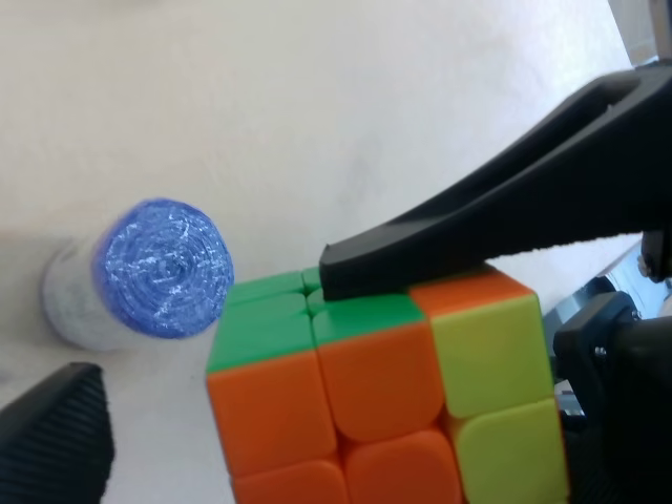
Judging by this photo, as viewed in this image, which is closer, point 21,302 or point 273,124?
point 21,302

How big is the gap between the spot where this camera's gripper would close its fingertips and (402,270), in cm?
2.6

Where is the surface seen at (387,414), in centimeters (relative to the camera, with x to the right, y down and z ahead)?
(0.8, 2.6, 10.5)

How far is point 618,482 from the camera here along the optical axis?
109 millimetres

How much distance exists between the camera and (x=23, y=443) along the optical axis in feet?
0.29

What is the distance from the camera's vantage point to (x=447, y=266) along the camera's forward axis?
4.76 inches

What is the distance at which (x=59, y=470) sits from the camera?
0.09 metres

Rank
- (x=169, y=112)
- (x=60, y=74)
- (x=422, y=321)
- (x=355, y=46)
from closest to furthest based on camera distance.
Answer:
(x=422, y=321) < (x=60, y=74) < (x=169, y=112) < (x=355, y=46)

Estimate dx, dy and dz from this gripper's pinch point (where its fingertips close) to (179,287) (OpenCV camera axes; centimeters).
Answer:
(-7.5, -1.3, 16.6)

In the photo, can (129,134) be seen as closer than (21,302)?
No

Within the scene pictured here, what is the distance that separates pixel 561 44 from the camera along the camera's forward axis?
2.350ft

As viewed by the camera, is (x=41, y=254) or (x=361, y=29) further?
(x=361, y=29)

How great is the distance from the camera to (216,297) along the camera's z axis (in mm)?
297

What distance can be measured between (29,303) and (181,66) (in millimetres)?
186

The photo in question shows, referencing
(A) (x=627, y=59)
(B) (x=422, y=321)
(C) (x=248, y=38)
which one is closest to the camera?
(B) (x=422, y=321)

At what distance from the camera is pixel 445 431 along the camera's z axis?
0.11 metres

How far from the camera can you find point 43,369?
0.36 metres

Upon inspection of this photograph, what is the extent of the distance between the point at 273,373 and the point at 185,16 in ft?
1.32

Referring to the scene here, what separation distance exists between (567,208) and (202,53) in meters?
0.39

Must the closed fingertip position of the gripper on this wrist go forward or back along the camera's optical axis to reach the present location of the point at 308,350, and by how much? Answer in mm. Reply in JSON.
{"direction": "back", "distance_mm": 18}

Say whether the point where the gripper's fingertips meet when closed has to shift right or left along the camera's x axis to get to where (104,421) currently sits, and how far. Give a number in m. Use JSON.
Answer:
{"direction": "left", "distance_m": 0.044}

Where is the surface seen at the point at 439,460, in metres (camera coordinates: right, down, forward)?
(0.017, 0.034, 0.106)

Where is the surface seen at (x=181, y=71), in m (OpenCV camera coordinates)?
(-0.107, -0.123, 0.437)

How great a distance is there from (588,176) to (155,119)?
35.7 centimetres

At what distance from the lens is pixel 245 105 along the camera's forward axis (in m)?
0.46

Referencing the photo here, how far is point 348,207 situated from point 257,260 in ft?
0.31

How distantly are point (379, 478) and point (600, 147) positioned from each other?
0.219ft
